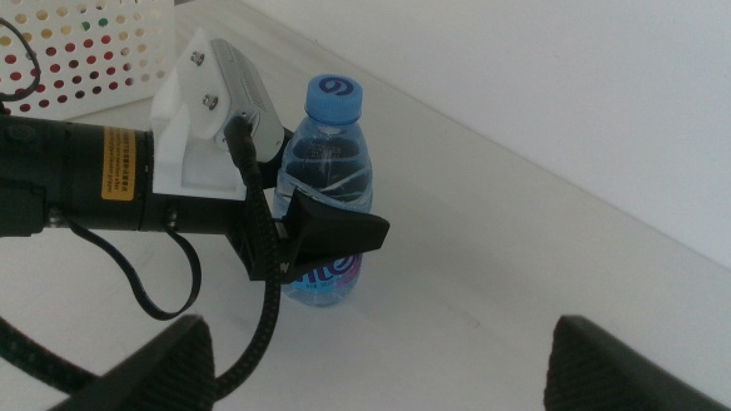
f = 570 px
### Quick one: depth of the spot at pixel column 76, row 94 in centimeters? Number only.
50.2

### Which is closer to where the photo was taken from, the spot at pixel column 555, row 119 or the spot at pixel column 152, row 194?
spot at pixel column 152, row 194

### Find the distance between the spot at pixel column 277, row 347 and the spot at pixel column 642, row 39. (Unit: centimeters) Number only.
36.7

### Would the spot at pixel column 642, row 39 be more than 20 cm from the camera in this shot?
yes

